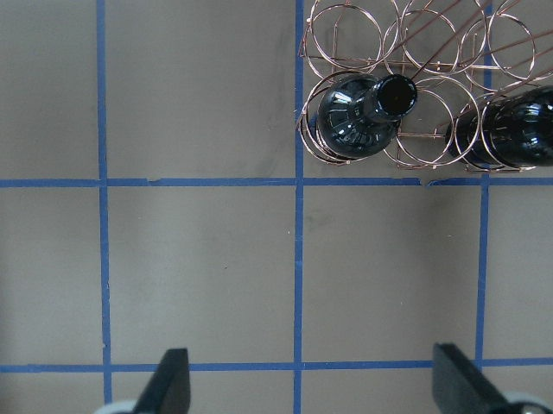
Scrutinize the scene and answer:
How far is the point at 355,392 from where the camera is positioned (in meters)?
0.524

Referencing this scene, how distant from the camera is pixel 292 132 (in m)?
0.500

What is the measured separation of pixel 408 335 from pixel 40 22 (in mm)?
606

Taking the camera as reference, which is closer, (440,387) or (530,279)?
(440,387)

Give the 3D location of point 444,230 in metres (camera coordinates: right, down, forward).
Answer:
(0.209, 0.034, 0.513)

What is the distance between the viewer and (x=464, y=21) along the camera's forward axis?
1.636 ft

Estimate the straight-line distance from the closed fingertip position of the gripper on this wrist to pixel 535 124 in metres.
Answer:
0.307

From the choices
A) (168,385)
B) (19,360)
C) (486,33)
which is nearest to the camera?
(168,385)

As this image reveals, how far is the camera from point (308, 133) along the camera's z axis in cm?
44.0

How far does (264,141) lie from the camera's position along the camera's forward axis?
50.0 cm

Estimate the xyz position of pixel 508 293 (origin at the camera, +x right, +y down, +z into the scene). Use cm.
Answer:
(29.7, 11.7, 52.1)

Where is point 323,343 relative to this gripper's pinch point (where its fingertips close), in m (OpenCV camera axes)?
(0.044, 0.122, 0.359)

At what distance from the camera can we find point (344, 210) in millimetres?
508

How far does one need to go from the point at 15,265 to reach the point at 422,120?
54.6 cm

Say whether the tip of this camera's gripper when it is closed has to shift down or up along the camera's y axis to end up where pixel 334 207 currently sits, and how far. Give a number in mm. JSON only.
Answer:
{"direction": "up", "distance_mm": 56}

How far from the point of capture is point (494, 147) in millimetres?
388

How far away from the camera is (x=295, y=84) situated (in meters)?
0.496

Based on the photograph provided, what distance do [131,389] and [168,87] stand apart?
390mm

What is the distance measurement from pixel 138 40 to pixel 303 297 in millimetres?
380

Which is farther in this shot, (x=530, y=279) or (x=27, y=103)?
(x=530, y=279)

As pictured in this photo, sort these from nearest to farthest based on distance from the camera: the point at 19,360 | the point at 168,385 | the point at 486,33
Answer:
the point at 168,385 → the point at 486,33 → the point at 19,360

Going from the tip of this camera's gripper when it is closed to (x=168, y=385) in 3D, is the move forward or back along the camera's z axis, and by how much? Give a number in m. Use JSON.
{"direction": "back", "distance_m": 0.040}

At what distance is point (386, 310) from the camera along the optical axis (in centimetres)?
51.8

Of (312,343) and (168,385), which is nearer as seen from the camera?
(168,385)

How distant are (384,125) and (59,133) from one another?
397mm

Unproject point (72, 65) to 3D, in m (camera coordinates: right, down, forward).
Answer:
(-0.257, -0.170, 0.487)

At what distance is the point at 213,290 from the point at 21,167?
284 millimetres
